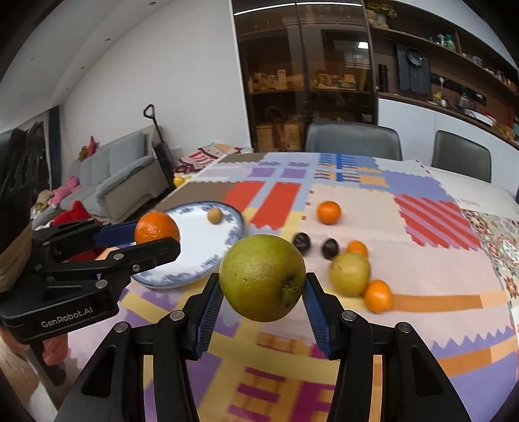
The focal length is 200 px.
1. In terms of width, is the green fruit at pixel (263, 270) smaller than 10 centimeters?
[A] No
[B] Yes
B
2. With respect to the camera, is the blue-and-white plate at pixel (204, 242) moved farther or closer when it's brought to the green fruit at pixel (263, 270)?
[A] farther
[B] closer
B
